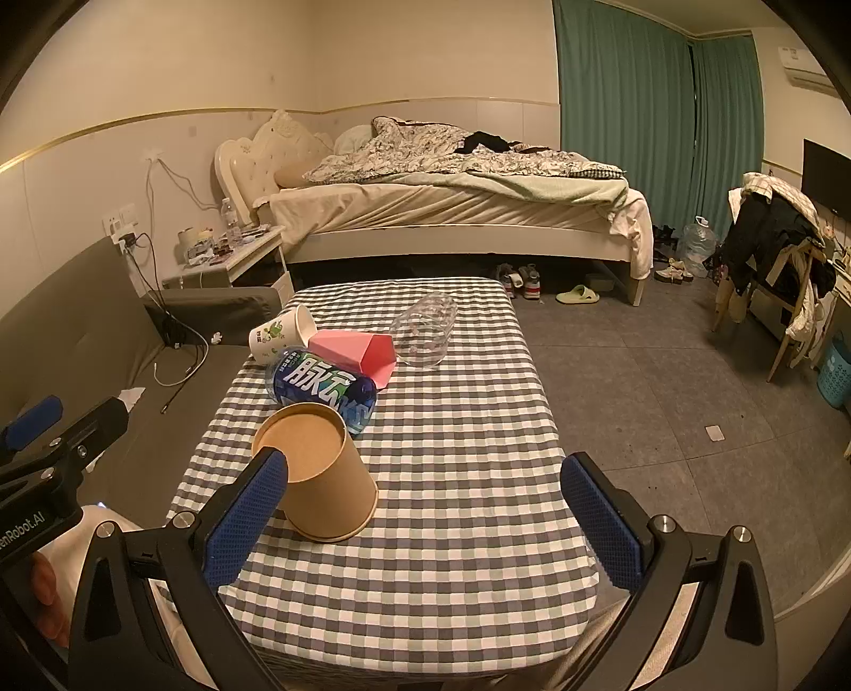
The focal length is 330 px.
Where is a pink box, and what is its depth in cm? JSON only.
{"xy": [356, 351], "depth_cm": 33.8}
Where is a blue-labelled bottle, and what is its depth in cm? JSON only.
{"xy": [299, 375], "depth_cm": 30.2}
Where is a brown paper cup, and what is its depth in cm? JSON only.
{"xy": [329, 500], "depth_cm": 20.7}
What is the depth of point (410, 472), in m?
0.284
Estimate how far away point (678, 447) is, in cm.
80.3
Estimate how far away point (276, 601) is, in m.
0.182
